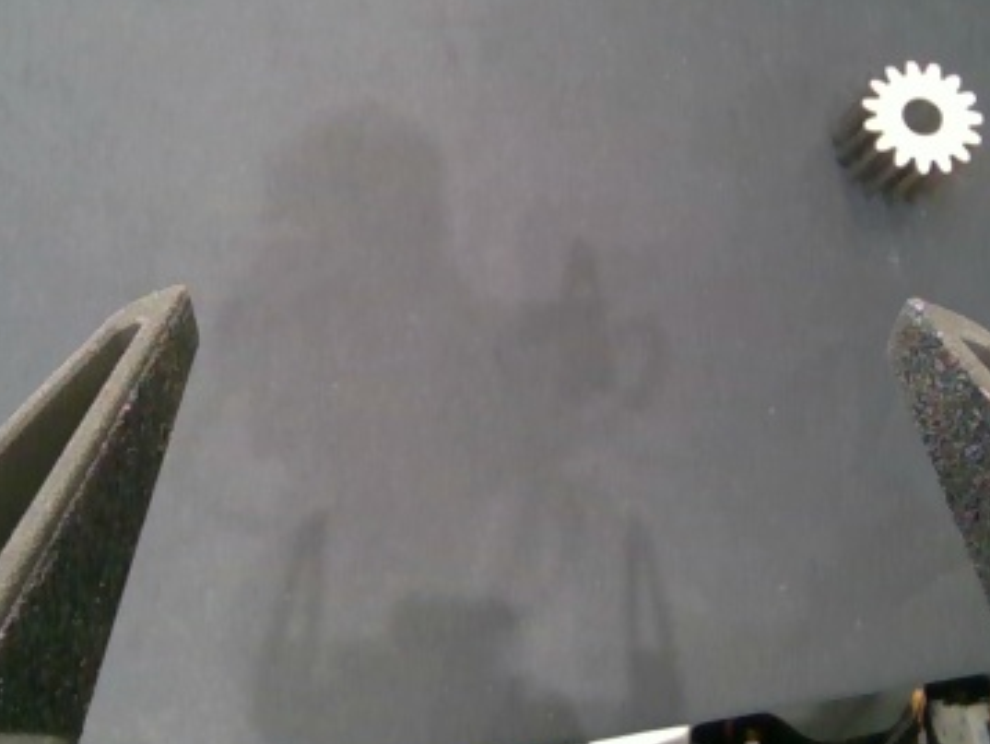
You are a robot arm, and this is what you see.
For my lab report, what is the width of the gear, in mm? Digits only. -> 38
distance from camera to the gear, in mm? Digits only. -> 309
